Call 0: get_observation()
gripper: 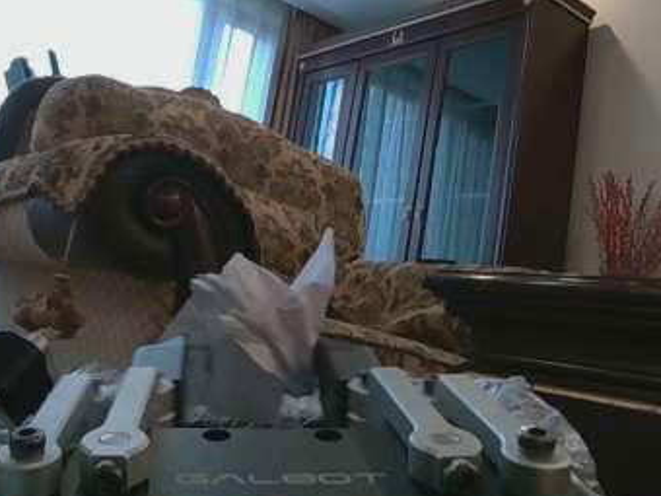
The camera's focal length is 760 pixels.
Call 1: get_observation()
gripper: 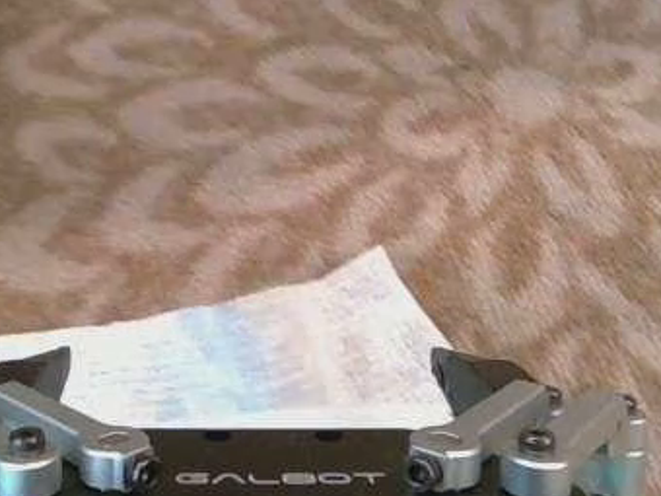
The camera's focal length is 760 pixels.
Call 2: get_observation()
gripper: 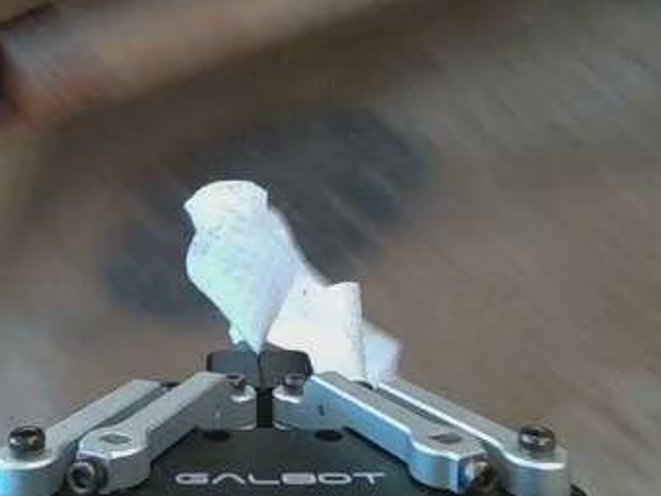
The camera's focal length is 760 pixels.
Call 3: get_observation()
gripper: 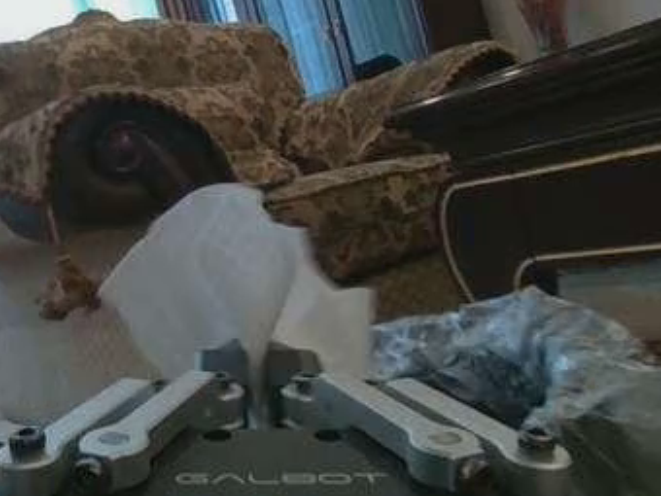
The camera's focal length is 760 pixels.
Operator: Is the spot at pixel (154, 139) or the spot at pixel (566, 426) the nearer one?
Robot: The spot at pixel (566, 426).
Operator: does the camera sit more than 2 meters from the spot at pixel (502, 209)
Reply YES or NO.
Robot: NO.
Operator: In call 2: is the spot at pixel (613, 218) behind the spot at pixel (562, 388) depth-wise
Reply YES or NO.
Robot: YES.
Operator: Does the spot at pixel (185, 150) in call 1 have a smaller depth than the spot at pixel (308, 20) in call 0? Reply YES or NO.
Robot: YES.
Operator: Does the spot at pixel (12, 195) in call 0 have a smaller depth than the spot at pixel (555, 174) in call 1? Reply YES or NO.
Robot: NO.
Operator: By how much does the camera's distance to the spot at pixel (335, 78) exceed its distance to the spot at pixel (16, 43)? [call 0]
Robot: About 0.68 meters.
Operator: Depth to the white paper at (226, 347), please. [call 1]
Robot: About 0.27 meters.
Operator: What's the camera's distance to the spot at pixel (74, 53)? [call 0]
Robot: About 3.61 meters.
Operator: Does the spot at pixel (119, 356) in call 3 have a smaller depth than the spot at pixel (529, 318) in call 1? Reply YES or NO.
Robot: NO.
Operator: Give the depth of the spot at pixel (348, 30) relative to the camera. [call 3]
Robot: About 3.31 meters.
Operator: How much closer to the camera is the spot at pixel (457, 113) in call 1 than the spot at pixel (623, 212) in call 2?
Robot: 0.38 meters.
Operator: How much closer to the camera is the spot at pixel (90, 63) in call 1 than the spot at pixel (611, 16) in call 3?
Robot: 2.56 meters.
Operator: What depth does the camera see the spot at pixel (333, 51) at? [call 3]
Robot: About 3.37 meters.
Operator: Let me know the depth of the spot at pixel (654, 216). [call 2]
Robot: About 0.69 meters.
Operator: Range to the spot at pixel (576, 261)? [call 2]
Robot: About 0.68 meters.
